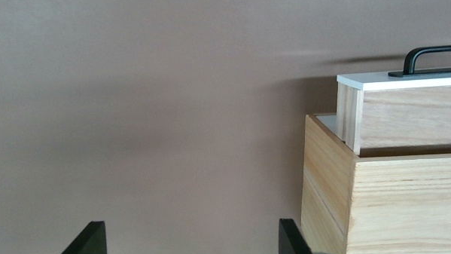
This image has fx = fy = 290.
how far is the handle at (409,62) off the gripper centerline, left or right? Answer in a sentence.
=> For the fingers to line up with the handle at (409,62), the hand should shift 26.5 cm to the right.
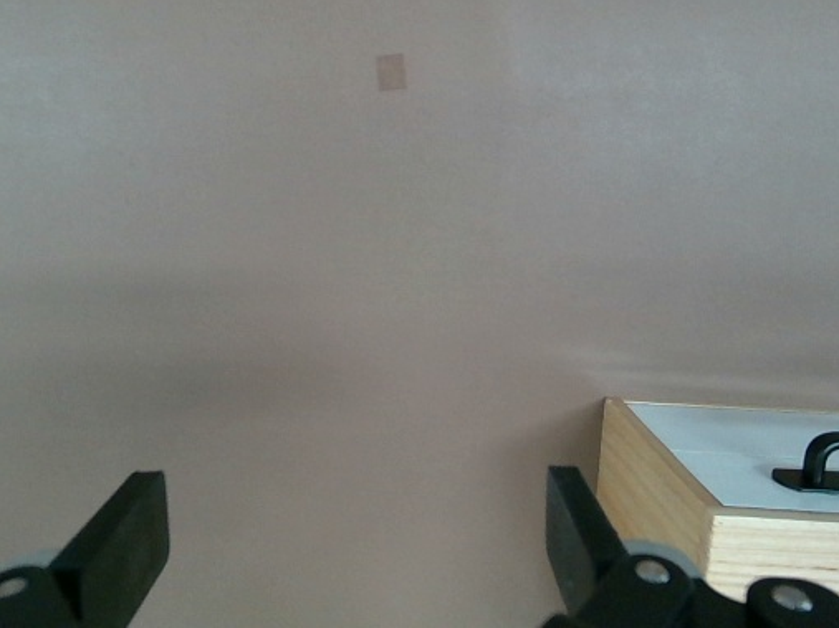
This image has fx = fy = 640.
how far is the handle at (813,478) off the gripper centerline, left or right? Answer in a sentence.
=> For the fingers to line up with the handle at (813,478), the hand should shift 27.1 cm to the right.
